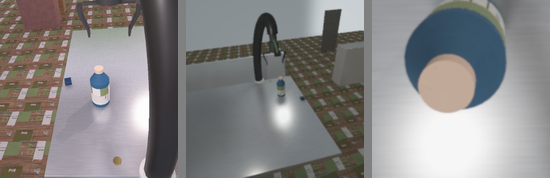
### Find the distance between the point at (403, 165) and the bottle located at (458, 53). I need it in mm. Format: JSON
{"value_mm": 219}

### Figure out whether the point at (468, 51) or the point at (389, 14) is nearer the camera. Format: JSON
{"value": "point at (468, 51)"}

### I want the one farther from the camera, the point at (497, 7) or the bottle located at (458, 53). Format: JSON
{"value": "point at (497, 7)"}

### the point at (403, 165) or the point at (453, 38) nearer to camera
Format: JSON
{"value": "point at (453, 38)"}

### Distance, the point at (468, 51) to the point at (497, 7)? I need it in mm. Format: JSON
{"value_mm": 134}

